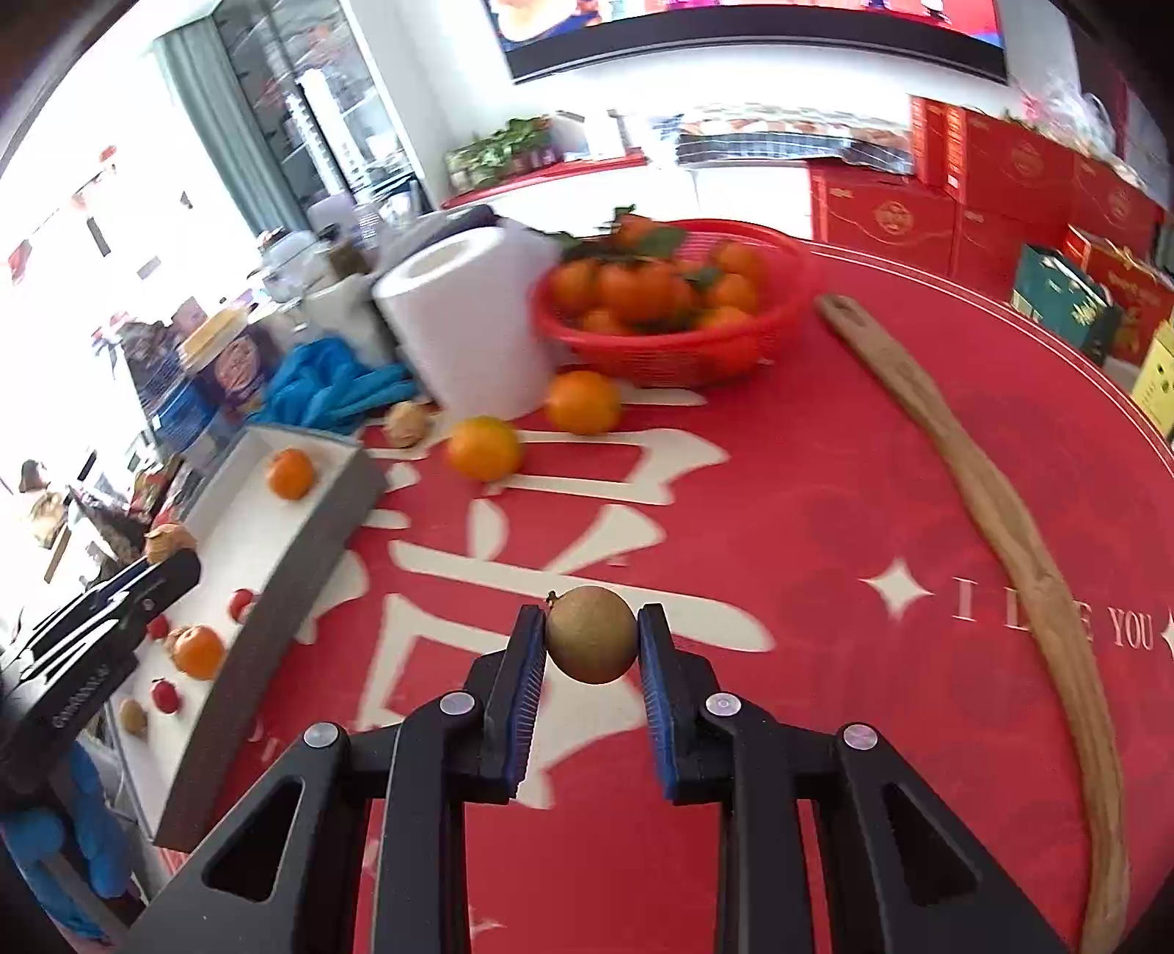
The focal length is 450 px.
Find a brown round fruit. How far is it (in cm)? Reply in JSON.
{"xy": [588, 621], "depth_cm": 10.5}
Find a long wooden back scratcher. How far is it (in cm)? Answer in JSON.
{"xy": [902, 369], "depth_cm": 19.4}
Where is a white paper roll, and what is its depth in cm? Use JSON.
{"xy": [454, 303], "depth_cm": 19.9}
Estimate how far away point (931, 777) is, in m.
0.097
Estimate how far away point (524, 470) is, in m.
0.230
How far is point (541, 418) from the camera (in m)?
0.251
